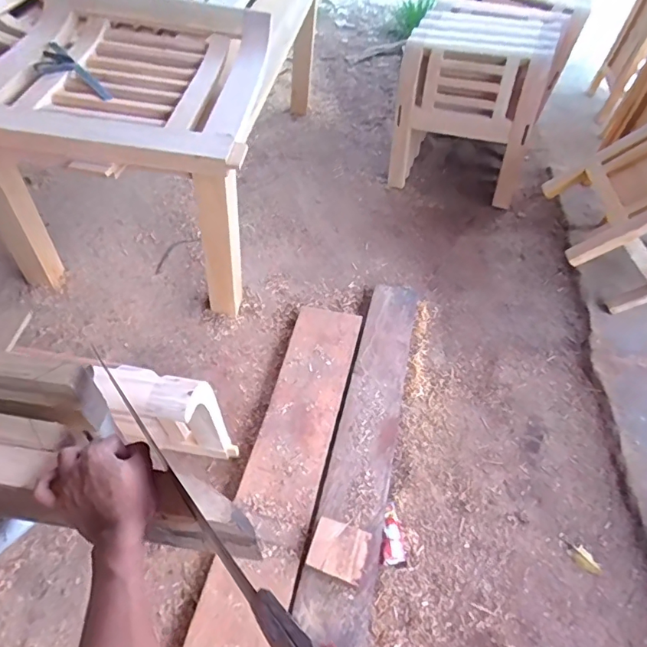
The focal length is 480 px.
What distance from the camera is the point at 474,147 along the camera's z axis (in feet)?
7.65

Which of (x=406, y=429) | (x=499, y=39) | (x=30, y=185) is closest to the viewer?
(x=406, y=429)

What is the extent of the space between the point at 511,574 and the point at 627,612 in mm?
278

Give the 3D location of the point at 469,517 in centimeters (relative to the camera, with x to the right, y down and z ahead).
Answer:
(42.2, 56.1, 139.5)

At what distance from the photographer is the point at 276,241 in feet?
6.90

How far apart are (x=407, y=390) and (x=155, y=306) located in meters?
0.97

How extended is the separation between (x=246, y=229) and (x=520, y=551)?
1597 mm

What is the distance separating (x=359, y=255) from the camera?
2043 mm

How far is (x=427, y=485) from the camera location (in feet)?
4.78

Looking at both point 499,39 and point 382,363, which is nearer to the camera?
point 382,363

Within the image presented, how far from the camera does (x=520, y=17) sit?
2.06m

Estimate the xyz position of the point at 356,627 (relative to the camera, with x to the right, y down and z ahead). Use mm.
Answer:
(79, 734, 1165)

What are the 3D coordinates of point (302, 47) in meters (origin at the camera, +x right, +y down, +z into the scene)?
(-0.115, -1.482, 2.581)

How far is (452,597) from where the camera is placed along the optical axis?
126.3cm

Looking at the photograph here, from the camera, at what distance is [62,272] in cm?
180.4

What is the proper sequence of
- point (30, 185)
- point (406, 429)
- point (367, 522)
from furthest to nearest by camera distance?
1. point (30, 185)
2. point (406, 429)
3. point (367, 522)

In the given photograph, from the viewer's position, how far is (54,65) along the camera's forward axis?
1227 millimetres

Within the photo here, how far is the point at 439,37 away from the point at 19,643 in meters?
2.49

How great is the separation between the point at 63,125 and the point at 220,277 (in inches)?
25.20

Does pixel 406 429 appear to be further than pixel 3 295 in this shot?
No

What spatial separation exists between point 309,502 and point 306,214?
4.407 feet

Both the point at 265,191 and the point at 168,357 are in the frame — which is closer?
the point at 168,357

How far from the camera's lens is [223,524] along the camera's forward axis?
1.724 feet
